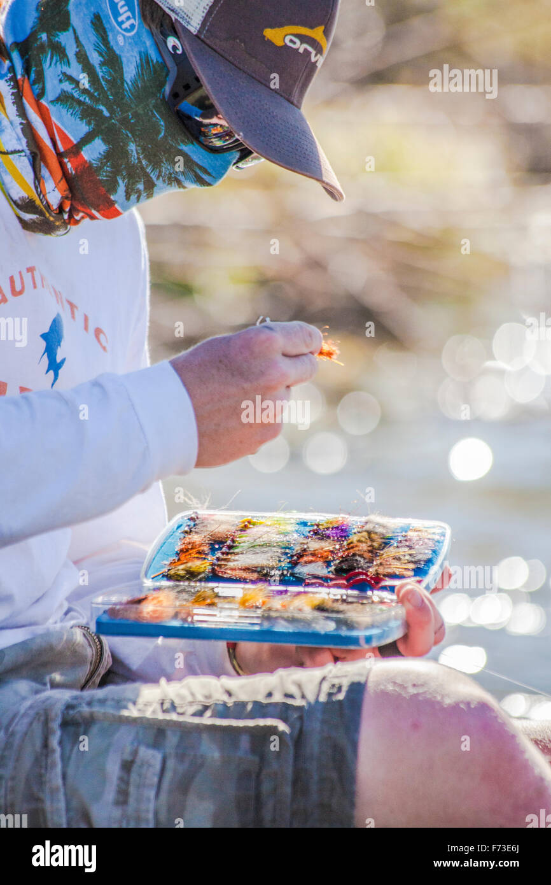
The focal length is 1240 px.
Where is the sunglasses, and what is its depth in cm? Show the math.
Pixel: (197, 102)
Edge pixels: (153, 30), (238, 168)
Apparent span = sqrt((238 - 153)**2 + (168 - 30)**2) = 162 px
Physical span ~ 13.0 cm
Depth = focal length * physical span / apparent span = 1240 * 13.0 / 162 = 99.5 cm
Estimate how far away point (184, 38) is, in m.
0.959
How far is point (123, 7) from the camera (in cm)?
98.4
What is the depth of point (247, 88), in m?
0.983
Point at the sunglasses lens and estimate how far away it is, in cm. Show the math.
Pixel: (207, 125)
Edge pixels: (185, 102), (233, 149)
Apparent span = sqrt((233 - 185)**2 + (149 - 102)**2) = 67 px
Physical span ~ 5.4 cm
Depth = focal length * physical span / apparent span = 1240 * 5.4 / 67 = 99.9 cm
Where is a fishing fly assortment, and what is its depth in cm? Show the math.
Pixel: (279, 577)
Edge pixels: (94, 603), (441, 564)
Apparent span = sqrt((441 - 94)**2 + (603 - 564)**2) = 349 px
Physical span ~ 27.7 cm
Depth = focal length * physical span / apparent span = 1240 * 27.7 / 349 = 98.4 cm
